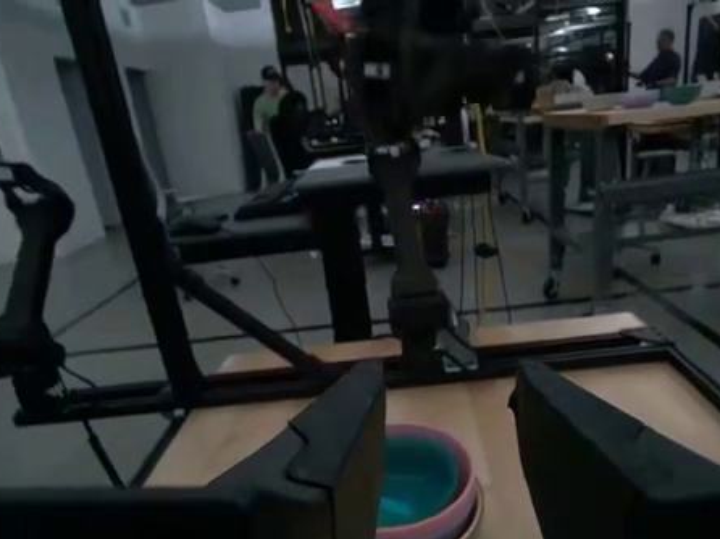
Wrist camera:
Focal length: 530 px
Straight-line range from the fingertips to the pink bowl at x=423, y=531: 33.9 centimeters.
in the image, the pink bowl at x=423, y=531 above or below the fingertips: Below.
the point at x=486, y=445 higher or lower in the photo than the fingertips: Lower.
